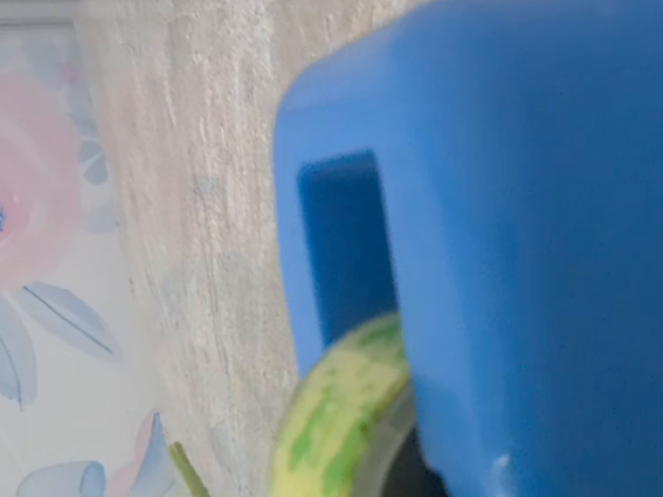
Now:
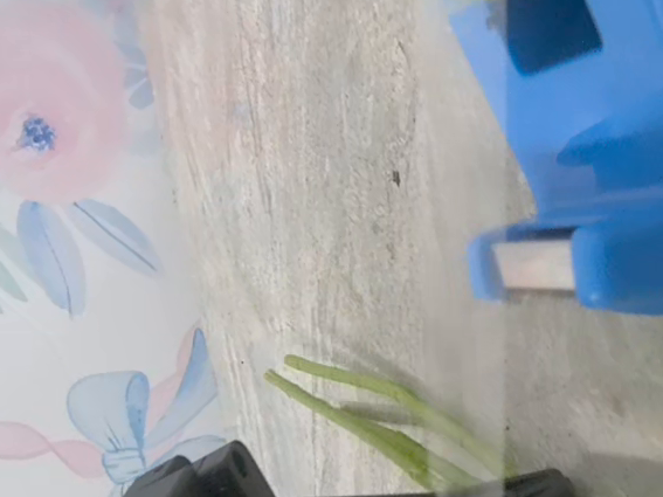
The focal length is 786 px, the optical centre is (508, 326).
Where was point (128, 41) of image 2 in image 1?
[82, 113]
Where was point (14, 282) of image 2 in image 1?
out of view
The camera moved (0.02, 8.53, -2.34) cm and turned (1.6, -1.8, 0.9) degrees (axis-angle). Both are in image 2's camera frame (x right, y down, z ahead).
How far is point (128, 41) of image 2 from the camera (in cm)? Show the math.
Match in image 1: (82, 113)
Lens distortion: small, but non-square pixels can throw off triangulation
Depth ≈ 63.0 cm
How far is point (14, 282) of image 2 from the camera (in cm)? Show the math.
Match in image 1: out of view, so can't triangulate
Depth ≈ 59.7 cm
